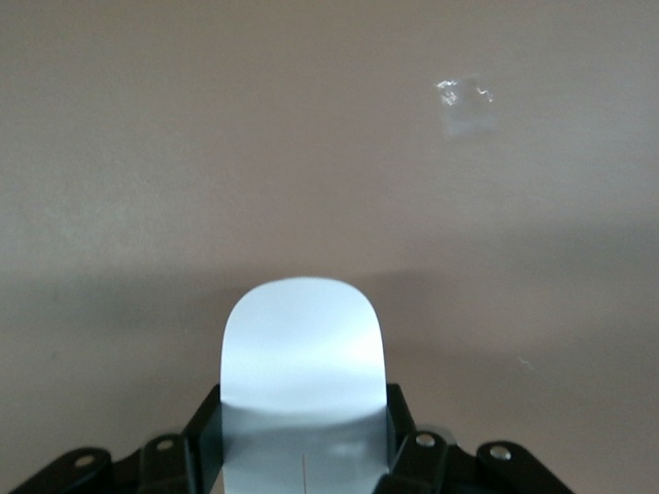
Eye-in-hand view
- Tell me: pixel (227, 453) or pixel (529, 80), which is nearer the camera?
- Should be pixel (227, 453).
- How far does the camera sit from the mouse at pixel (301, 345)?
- Roughly 14.5 cm.
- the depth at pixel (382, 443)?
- It's roughly 14.0 cm from the lens.
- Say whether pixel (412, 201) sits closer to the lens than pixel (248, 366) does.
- No.
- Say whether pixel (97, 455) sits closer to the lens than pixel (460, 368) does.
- Yes.
